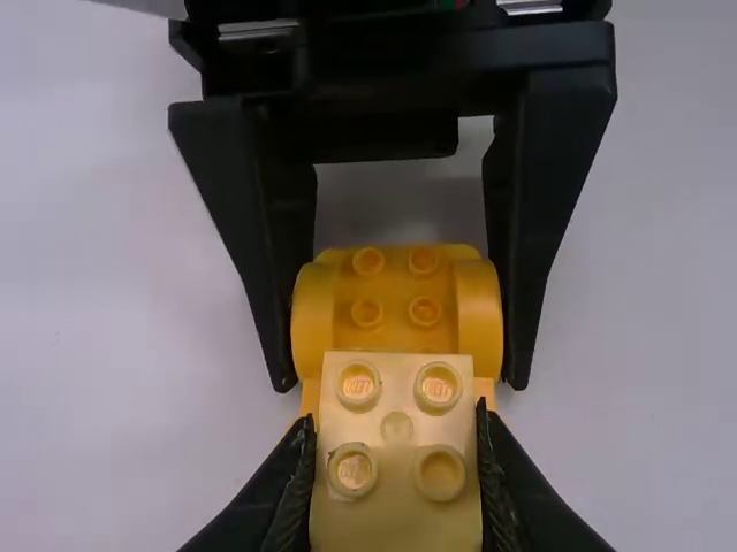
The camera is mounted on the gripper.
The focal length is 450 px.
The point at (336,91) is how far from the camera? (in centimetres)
10.0 cm
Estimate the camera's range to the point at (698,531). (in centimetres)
11.7 cm
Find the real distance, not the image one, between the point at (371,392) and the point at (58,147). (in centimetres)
19.4 cm
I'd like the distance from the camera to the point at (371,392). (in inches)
3.7 in
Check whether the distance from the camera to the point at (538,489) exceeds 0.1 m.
Nope
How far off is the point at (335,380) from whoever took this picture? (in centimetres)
9.6 cm
